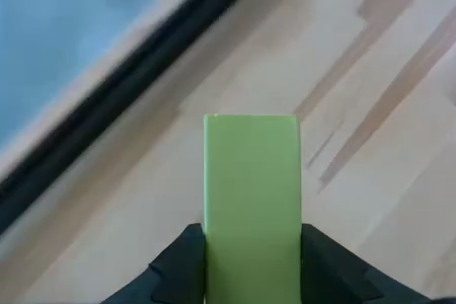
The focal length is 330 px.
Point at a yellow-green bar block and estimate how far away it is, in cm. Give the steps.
Pixel: (253, 198)
Edge pixels: (205, 215), (300, 215)
Apparent size = 300 - 205 = 95 px
Actual size ~ 2.8 cm
Depth = focal length * actual size / apparent size = 330 * 2.8 / 95 = 9.7 cm
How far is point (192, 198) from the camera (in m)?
0.225
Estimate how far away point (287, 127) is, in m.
0.100
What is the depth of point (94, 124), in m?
0.225
